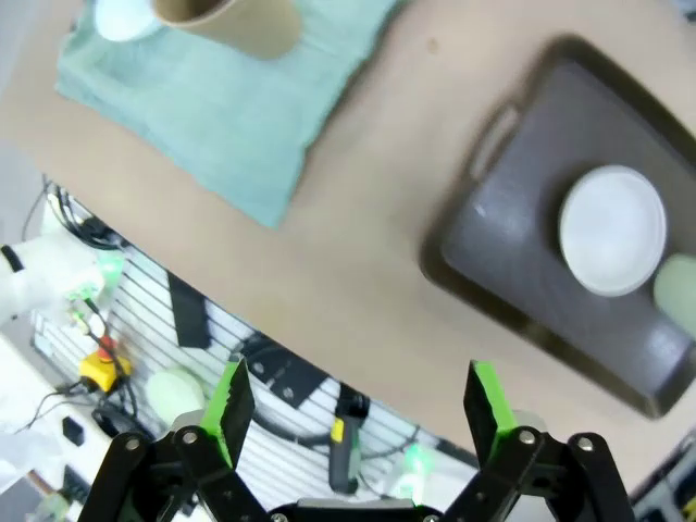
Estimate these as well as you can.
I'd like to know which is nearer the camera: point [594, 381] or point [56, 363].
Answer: point [594, 381]
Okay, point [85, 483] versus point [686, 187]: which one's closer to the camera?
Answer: point [686, 187]
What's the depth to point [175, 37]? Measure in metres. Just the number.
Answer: 0.354
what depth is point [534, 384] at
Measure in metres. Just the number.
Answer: 0.399
